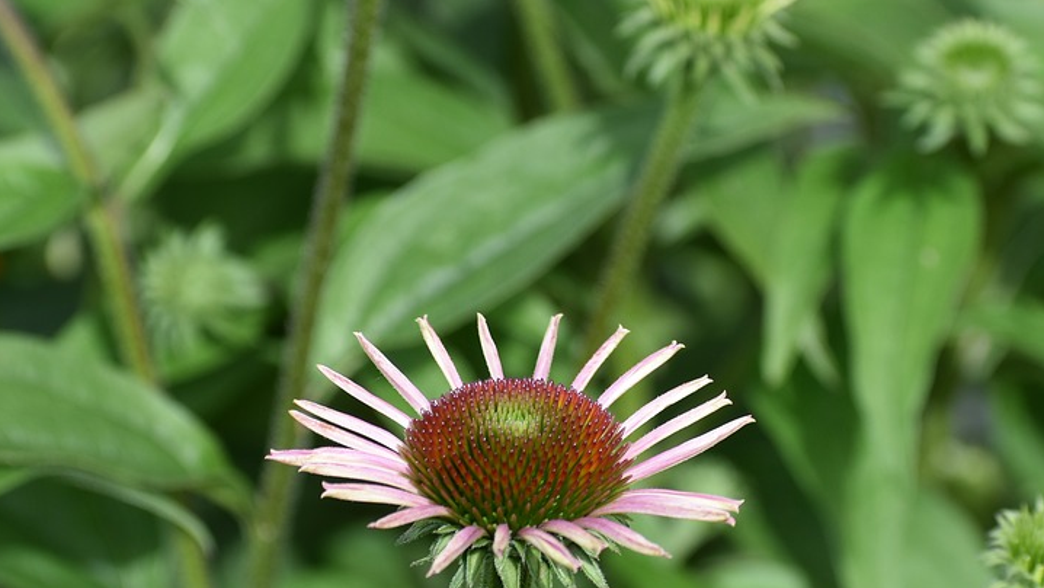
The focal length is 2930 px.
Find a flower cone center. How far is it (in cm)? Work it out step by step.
Location: (516, 453)
Opposite edges: (407, 449), (624, 456)
Apparent size = √((624 - 407)² + (456 - 449)²) = 217 px
True size ≈ 2.7 cm
Depth = focal length · true size / apparent size = 2930 · 2.7 / 217 = 36.5 cm
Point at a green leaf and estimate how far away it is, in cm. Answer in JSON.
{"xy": [896, 374], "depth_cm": 50.4}
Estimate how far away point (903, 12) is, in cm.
58.1
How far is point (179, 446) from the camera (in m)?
0.49
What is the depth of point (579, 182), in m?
0.52
